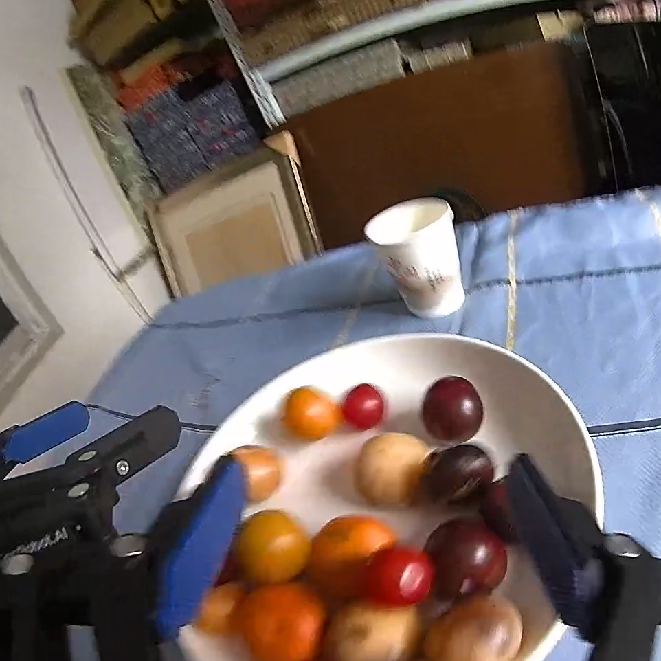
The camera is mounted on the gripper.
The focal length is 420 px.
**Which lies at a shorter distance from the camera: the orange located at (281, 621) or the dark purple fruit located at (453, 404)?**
orange

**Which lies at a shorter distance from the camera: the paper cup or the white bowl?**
white bowl

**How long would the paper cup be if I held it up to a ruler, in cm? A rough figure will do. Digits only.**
11

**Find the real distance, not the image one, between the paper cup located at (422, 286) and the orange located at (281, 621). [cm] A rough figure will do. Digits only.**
27

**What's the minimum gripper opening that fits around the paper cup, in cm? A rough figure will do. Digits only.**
6

